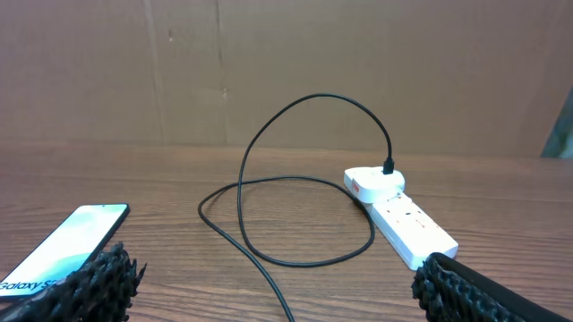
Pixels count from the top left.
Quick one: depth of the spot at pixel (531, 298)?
29.1 centimeters

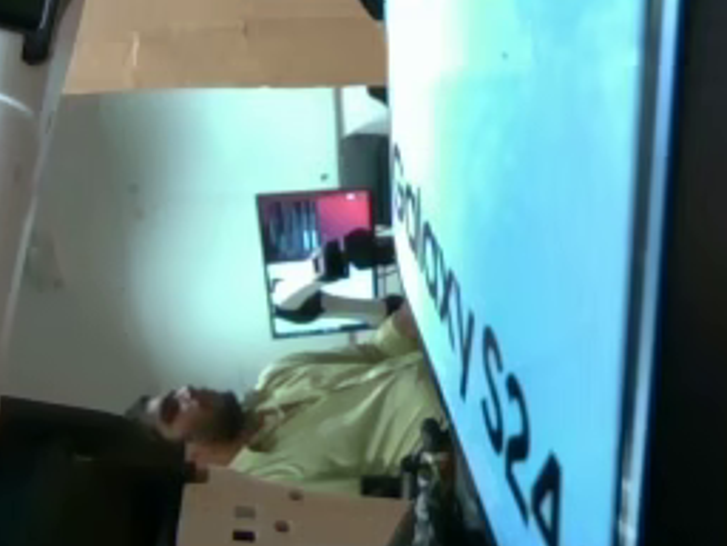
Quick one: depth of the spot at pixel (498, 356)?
6.4 centimeters

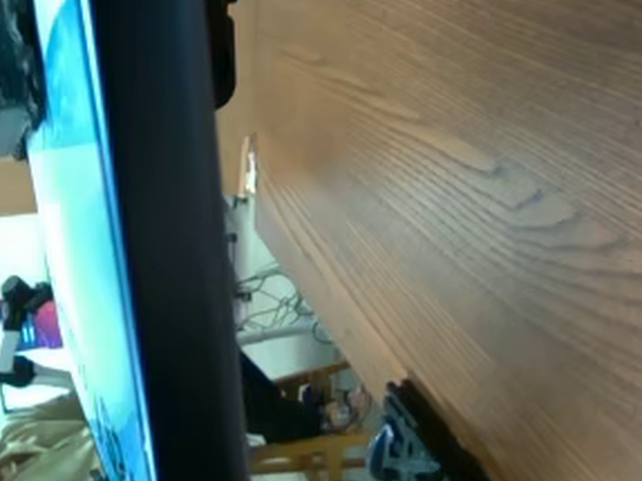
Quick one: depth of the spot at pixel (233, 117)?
88.0 centimeters

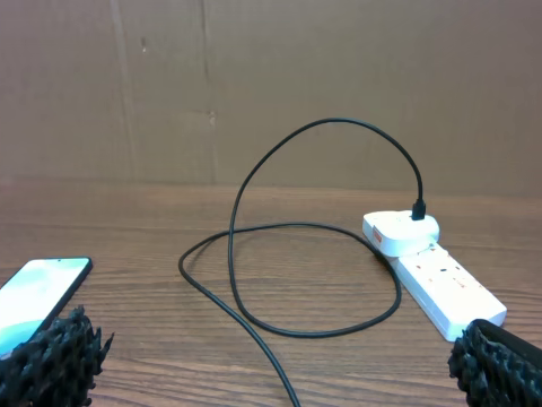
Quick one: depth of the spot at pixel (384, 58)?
53.4 centimeters

